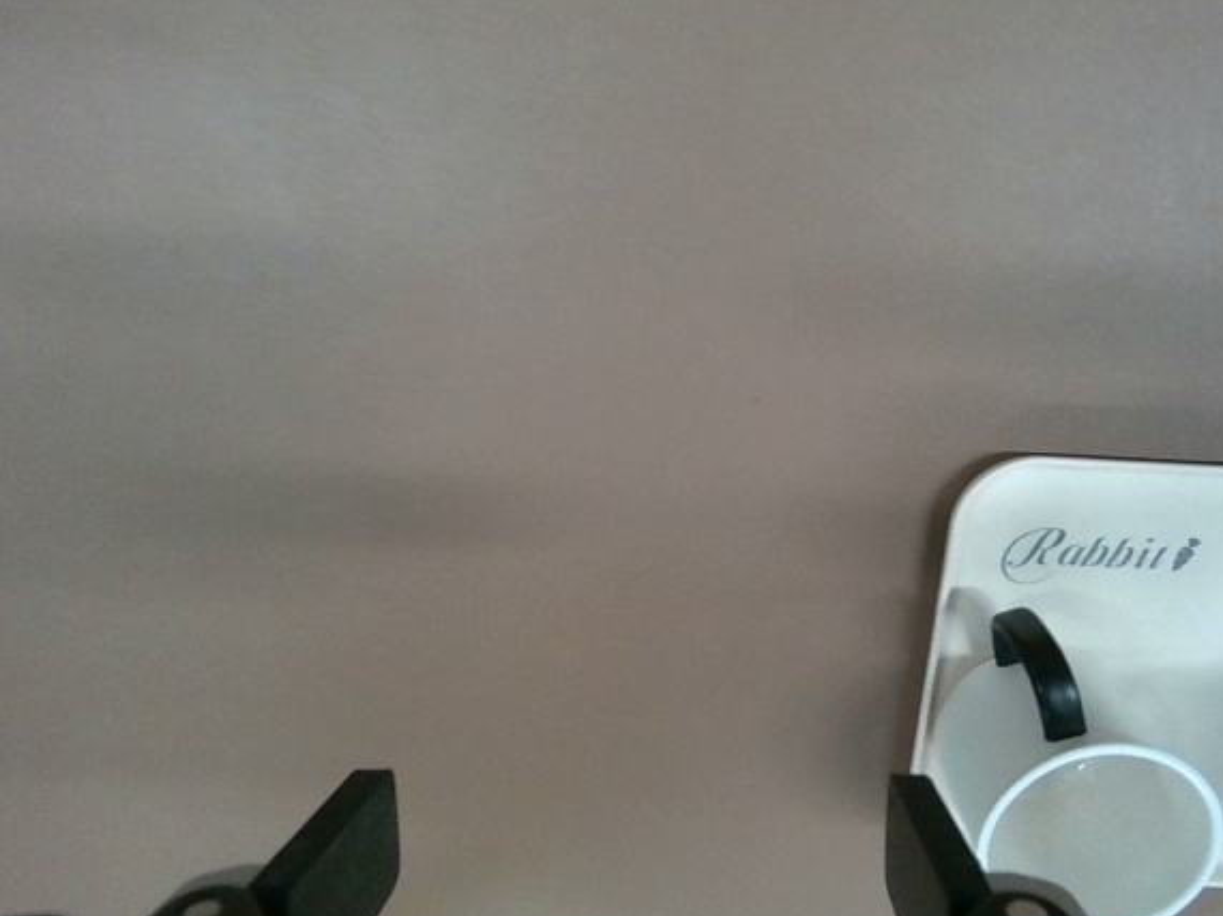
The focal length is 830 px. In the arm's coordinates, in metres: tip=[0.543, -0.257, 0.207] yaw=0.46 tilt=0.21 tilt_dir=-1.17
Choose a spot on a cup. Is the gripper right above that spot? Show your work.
Cup: pixel (1095, 837)
Where the gripper would land: (675, 501)
Gap right in the image ≈ 0.186 m
Gap up in the image ≈ -0.149 m
Image right, in the arm's axes = (cos(yaw), sin(yaw)) = (cos(0.46), sin(0.46)) = (0.896, 0.444)
Image up, in the arm's axes = (-sin(yaw), cos(yaw)) = (-0.444, 0.896)
Move = gap right × image right + gap up × image up = 0.186 × (0.896, 0.444) + (-0.149) × (-0.444, 0.896) = (0.233, -0.051) m
Goal = tip + move = (0.543, -0.257) + (0.233, -0.051) = (0.776, -0.308) m
Distance to move = √(0.233² + (-0.051)²) = 0.239 m
Lined up (within 0.02 m)? 0.239 ≥ 0.02, so no
